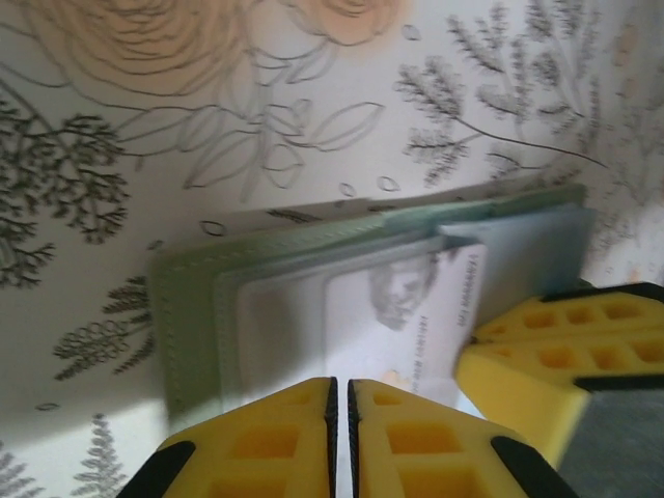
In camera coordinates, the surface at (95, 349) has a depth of eight centimetres.
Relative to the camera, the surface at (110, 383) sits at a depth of nine centimetres.
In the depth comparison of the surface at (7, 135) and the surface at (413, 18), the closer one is the surface at (7, 135).
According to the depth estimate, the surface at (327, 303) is ten centimetres from the camera.
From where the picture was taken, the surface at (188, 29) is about seven centimetres away.
